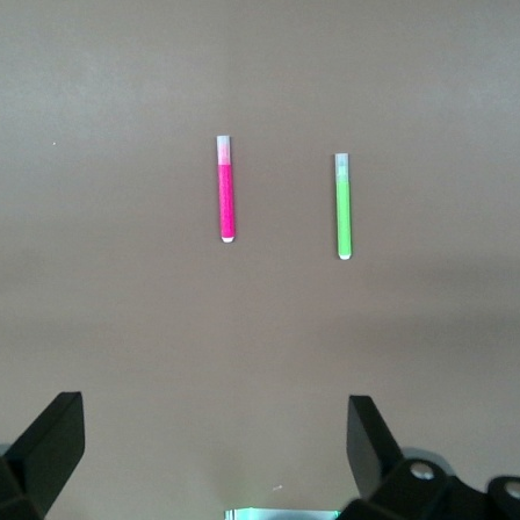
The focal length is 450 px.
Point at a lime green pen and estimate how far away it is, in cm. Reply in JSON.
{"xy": [341, 159], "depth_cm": 55.7}
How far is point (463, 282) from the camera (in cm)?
57.9
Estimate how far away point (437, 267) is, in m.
0.577
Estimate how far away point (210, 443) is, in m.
0.641
